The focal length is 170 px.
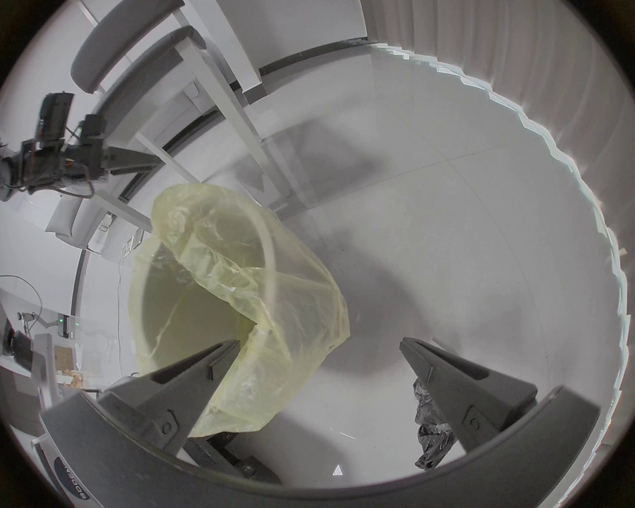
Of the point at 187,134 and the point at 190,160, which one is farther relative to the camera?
the point at 187,134

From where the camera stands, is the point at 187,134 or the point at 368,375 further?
the point at 187,134

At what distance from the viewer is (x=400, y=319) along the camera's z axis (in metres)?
0.300

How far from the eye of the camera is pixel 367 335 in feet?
1.006

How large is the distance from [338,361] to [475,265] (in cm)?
34.4

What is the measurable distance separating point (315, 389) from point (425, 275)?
31.5 cm

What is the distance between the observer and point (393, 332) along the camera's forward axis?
0.296m

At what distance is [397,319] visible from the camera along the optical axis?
0.302 m

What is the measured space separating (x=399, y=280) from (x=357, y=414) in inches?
10.91

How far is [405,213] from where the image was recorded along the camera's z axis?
36.9cm

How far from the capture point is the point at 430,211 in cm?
35.4

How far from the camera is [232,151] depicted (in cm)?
67.9

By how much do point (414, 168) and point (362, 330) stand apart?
421 millimetres

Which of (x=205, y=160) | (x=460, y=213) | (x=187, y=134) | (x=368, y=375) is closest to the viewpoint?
(x=368, y=375)

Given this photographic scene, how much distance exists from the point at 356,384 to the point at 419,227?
347 mm

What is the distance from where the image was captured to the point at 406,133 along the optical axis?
45.5cm

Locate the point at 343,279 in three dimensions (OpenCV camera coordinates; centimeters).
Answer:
(5.4, 5.3, 35.6)

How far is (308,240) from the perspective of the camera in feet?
1.344

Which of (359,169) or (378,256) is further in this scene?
(359,169)

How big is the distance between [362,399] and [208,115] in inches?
66.30

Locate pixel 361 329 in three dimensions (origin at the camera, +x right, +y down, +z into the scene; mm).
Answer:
(84, 143, 314)

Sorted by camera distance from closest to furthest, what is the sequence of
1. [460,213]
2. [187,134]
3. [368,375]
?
[368,375] → [460,213] → [187,134]

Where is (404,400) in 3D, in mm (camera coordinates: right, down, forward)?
(161, 270, 243)
